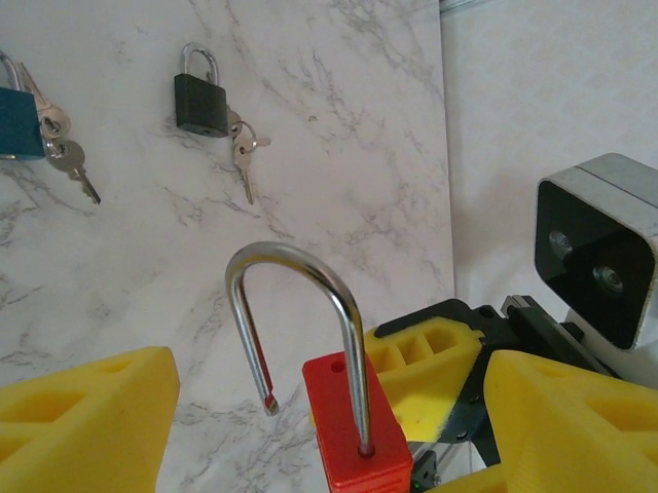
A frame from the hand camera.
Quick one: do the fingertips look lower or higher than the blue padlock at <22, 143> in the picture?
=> In the picture, the fingertips appear lower than the blue padlock at <22, 143>.
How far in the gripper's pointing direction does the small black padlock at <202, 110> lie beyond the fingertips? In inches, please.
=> Approx. 6.3 inches.
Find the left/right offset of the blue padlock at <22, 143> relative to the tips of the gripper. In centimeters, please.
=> About 11.6 centimeters left, I think.
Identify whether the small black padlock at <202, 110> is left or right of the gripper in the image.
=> Left, that's it.
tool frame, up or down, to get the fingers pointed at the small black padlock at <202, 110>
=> Move the gripper up.
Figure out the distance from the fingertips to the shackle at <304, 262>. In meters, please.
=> 0.035 meters in a straight line.
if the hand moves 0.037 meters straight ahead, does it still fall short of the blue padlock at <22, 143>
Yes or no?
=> yes
